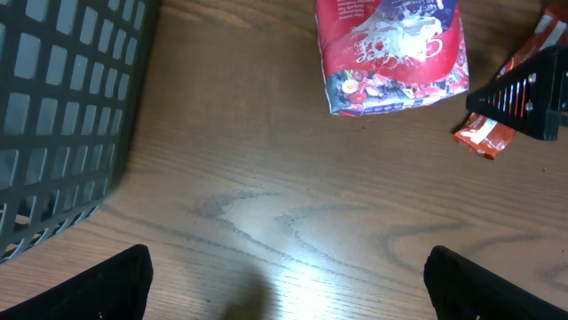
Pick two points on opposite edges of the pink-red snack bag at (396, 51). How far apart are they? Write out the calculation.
True size: about 13.5 cm
Edge pixels: (322, 60), (464, 43)
Size in pixels = sqrt((464 - 322)^2 + (60 - 43)^2) = 143 px
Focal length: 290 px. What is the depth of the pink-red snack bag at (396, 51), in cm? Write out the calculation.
Depth = focal length * true size / size in pixels = 290 * 13.5 / 143 = 27.4 cm
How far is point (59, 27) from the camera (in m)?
0.19
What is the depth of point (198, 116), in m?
0.34
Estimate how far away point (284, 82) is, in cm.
33.2
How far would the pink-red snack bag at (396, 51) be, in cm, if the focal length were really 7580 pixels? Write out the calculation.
Depth = focal length * true size / size in pixels = 7580 * 13.5 / 143 = 715.6 cm
